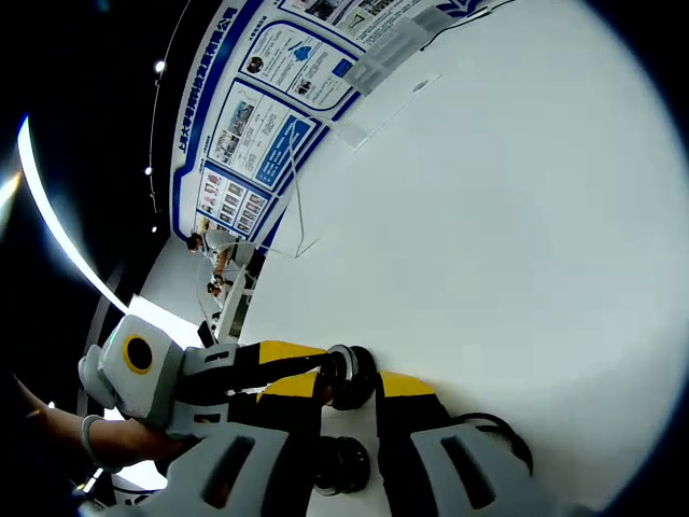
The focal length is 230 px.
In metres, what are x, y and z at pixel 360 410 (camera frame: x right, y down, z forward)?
(0.007, 0.091, 0.123)

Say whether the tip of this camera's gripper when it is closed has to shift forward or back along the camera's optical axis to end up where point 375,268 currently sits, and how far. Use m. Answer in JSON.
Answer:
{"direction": "forward", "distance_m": 0.056}

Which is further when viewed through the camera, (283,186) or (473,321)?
(283,186)

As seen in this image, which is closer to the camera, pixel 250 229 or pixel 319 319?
pixel 319 319

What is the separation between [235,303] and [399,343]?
2.017 metres

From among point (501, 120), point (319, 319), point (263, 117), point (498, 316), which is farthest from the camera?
point (263, 117)

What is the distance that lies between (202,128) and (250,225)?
166.9 cm

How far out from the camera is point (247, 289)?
6.519ft

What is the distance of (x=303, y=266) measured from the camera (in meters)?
0.346

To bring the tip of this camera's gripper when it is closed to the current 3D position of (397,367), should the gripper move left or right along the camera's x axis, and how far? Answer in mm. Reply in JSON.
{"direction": "right", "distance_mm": 24}

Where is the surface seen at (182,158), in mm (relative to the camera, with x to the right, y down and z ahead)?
(-2261, -1465, 2232)

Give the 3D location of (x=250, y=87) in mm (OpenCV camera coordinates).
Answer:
(-950, -1726, 1542)

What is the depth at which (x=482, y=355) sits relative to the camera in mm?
81

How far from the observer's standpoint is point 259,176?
8.149ft

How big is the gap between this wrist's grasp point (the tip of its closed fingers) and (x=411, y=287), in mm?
62

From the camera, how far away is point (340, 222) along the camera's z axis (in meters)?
0.298

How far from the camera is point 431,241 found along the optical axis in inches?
5.55

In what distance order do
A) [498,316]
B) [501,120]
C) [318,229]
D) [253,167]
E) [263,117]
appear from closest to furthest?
[498,316] → [501,120] → [318,229] → [263,117] → [253,167]

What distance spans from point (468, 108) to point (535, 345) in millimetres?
216

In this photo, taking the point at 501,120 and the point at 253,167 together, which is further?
the point at 253,167

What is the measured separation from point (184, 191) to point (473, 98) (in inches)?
150.31

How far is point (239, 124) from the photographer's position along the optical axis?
1.891 m

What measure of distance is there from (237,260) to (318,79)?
1975 mm

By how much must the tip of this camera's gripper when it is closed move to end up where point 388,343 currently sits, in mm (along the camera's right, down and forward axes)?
(20, -15, 8)

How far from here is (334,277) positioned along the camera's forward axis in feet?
0.777

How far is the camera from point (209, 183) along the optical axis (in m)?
2.588

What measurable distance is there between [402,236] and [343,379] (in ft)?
0.363
